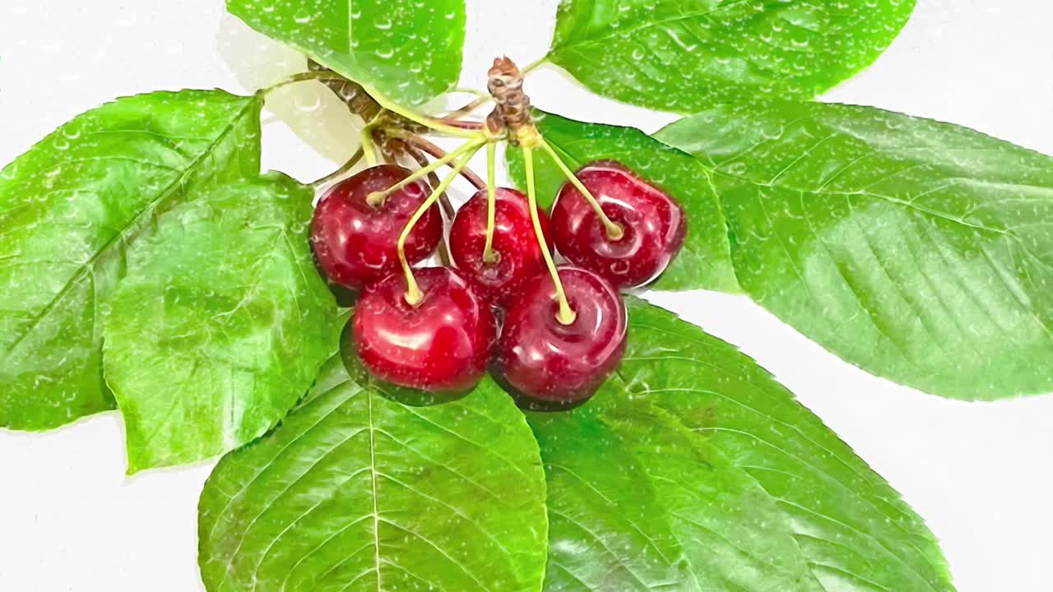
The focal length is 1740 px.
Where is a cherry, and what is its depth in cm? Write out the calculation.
Location: (422, 333)
Endpoints: (350, 326), (494, 338)
Size in the image = √((494 - 350)² + (338 - 326)²) = 144 px
Physical size ≈ 2.5 cm
Distance from the camera = focal length · physical size / size in the image = 1740 · 2.5 / 144 = 30.2 cm
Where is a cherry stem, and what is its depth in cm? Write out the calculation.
Location: (538, 233)
Endpoints: (521, 146), (568, 323)
Size in the image = √((568 - 521)² + (323 - 146)²) = 183 px
Physical size ≈ 3.1 cm
Distance from the camera = focal length · physical size / size in the image = 1740 · 3.1 / 183 = 29.5 cm
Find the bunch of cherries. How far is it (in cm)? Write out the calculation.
Location: (494, 275)
Endpoints: (330, 278), (671, 259)
Size in the image = √((671 - 330)² + (278 - 259)²) = 342 px
Physical size ≈ 6.1 cm
Distance from the camera = focal length · physical size / size in the image = 1740 · 6.1 / 342 = 31.0 cm
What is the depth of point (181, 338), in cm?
30.2
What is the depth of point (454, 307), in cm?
29.9
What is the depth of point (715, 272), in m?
0.34
